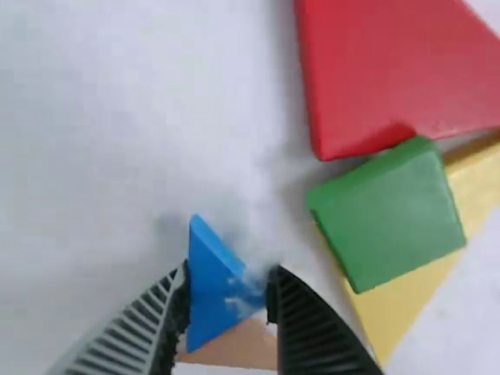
Can the hand, opened 20 millimetres, get around the green square?
1. Yes
2. No
=> 2
how far away is the light-blue triangle @ (209, 291) from the green square @ (387, 213)
1. 25 millimetres
2. 55 millimetres
=> 2
what depth is the green square at
1. 704 millimetres
2. 377 millimetres
3. 201 millimetres
4. 108 millimetres
=> 4
